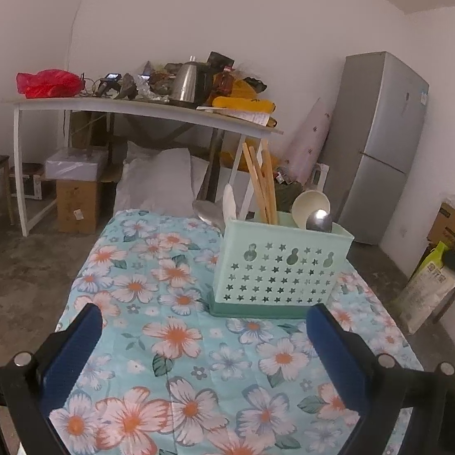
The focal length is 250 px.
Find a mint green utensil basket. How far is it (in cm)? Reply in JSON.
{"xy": [270, 272], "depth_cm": 31.9}
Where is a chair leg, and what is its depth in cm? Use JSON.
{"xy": [5, 165], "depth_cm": 99.9}
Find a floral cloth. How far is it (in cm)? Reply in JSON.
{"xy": [184, 402], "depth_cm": 21.0}
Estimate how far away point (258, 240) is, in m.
0.297
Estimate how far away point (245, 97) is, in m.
1.531
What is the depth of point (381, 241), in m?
1.968
